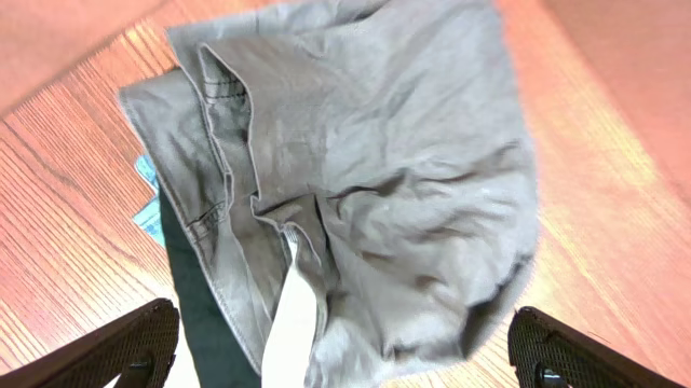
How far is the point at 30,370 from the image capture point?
57mm

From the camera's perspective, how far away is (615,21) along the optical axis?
364mm

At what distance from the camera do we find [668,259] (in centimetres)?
43.5

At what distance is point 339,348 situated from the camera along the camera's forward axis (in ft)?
0.768

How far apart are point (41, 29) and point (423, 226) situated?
0.359 metres

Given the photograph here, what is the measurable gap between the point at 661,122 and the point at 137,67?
58.0 cm

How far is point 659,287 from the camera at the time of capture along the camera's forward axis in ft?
1.421

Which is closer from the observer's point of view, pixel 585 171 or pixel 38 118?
pixel 38 118

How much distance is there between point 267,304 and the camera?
22.8 cm

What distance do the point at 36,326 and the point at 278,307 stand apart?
294mm

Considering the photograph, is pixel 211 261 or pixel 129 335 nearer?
pixel 129 335

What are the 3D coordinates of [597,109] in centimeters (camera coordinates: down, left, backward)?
(-10.5, -30.7, -42.5)

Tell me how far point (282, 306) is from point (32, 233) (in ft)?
0.978

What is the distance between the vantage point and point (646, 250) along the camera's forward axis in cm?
43.1

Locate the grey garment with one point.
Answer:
(377,183)

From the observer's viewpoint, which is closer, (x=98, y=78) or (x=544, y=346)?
(x=544, y=346)

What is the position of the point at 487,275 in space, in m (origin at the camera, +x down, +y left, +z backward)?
(0.065, -0.114, -0.284)

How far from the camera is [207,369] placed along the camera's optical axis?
26.2 centimetres
